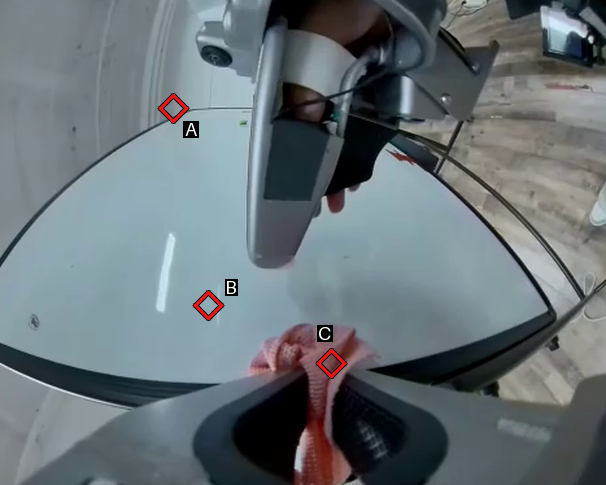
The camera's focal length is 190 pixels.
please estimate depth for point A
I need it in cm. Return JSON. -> {"value_cm": 207.5}
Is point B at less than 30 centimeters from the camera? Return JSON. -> {"value": true}
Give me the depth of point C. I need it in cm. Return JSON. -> {"value_cm": 8.6}
